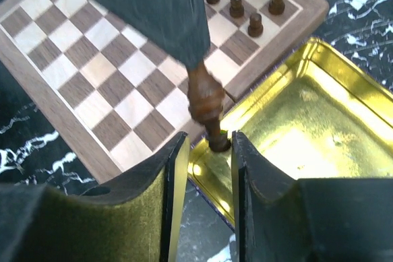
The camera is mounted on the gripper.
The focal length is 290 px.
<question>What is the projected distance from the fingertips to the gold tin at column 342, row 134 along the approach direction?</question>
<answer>The gold tin at column 342, row 134: 7 centimetres.</answer>
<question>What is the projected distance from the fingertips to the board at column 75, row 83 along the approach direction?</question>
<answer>The board at column 75, row 83: 13 centimetres.</answer>
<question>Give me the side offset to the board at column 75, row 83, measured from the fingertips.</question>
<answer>14 centimetres to the left.</answer>
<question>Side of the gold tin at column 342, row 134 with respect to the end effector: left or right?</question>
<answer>For the gold tin at column 342, row 134, it's right.</answer>
